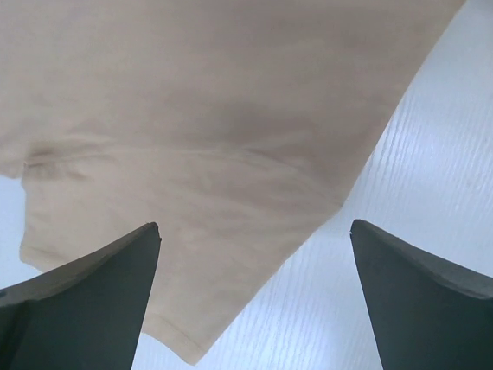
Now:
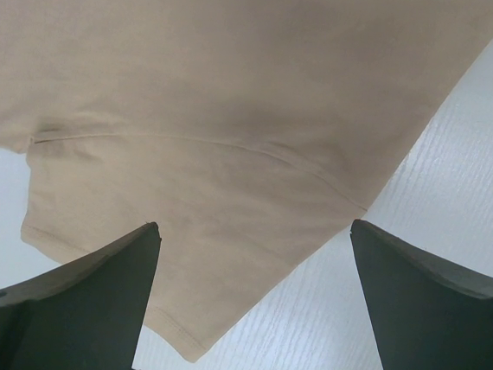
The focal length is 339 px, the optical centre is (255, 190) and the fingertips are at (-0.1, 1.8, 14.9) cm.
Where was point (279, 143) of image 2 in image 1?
[257, 149]
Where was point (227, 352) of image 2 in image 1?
[226, 351]
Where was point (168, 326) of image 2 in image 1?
[167, 332]
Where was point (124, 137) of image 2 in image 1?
[113, 155]
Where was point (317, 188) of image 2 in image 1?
[295, 188]
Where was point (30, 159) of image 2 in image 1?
[25, 183]
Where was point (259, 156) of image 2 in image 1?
[239, 163]
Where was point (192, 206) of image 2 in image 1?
[181, 215]
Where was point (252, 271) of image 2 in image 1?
[242, 272]
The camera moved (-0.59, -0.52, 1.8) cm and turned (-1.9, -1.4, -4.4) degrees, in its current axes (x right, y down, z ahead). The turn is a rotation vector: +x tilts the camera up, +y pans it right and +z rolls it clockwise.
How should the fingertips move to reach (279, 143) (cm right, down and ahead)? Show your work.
Match in image 1: (257, 149)
Lens distortion: small
Without the rotation = (257, 149) rotated by (1.9, 1.4, 4.4) degrees = (269, 138)
Parallax in x = 269 - 279 = -10 px
Pixels from centre = 269 - 255 = 14 px
Depth = (focal length × move right - pixels from centre × move ahead) / parallax = (339 × (-0.59) - 14 × 1.8) / (-10) = (-200.01 - 25.2) / (-10) = -225.21 / (-10) = 22.5 cm
Right of the camera = (x - centre x) × depth / focal length = (279 - 255) × 22.5 / 339 = 1.6 cm
Down from the camera = (y - centre y) × depth / focal length = (143 - 190) × 22.5 / 339 = -3.1 cm
From the fingertips = (right, down, depth) - fingertips = (1.6, -3.1, 22.5) - (-0.1, 1.8, 14.9) = (1.7, -4.9, 7.6) cm
Would closing now pinch that exact spot? no
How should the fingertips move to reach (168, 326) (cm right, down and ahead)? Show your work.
Match in image 1: (167, 332)
Lens distortion: small
Without the rotation = (167, 332) rotated by (1.9, 1.4, 4.4) degrees = (167, 311)
Parallax in y = 311 - 326 = -15 px
Pixels from centre = 311 - 190 = 121 px
Depth = (focal length × move down - pixels from centre × move ahead) / parallax = (339 × (-0.52) - 121 × 1.8) / (-15) = (-176.28 - 217.8) / (-15) = -394.08 / (-15) = 26.3 cm
Right of the camera ≈ -6.8 cm
Down from the camera ≈ 10.7 cm
From the fingertips = (right, down, depth) - fingertips = (-6.8, 10.7, 26.3) - (-0.1, 1.8, 14.9) = (-6.7, 8.9, 11.4) cm
Would closing now pinch that exact spot? no
